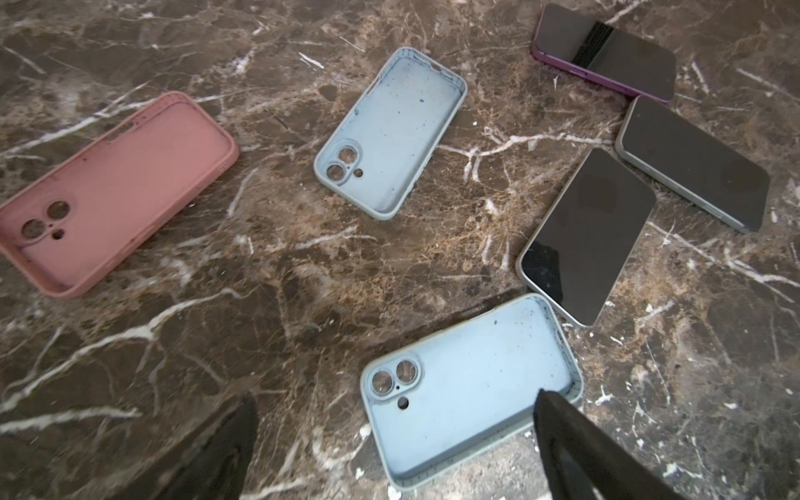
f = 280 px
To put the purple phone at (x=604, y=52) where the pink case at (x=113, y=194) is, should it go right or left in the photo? left
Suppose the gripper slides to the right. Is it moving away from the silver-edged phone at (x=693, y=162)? no
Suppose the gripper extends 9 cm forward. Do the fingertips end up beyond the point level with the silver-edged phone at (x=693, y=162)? no
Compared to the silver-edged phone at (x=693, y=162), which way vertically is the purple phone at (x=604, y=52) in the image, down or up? up
